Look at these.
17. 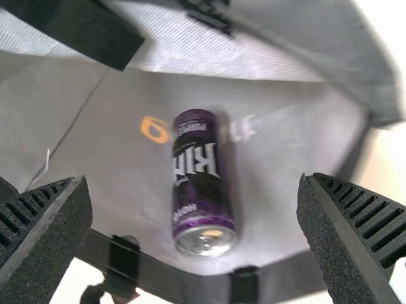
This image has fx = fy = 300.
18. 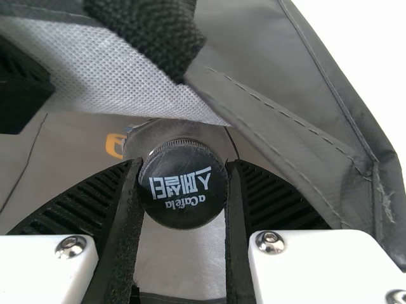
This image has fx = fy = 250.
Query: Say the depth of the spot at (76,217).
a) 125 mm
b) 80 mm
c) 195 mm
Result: b
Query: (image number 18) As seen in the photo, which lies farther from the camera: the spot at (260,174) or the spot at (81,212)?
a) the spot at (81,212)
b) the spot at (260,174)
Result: b
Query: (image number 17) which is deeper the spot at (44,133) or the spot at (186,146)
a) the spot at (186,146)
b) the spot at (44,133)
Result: a
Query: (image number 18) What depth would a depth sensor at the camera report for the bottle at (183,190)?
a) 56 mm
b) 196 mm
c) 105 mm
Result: c
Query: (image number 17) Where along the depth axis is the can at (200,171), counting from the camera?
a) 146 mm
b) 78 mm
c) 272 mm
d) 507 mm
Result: c
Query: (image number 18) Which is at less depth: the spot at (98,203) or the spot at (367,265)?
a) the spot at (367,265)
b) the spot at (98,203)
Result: a
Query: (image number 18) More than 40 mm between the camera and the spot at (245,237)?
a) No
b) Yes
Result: b
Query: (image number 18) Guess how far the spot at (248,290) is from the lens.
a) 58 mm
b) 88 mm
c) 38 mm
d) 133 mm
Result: a
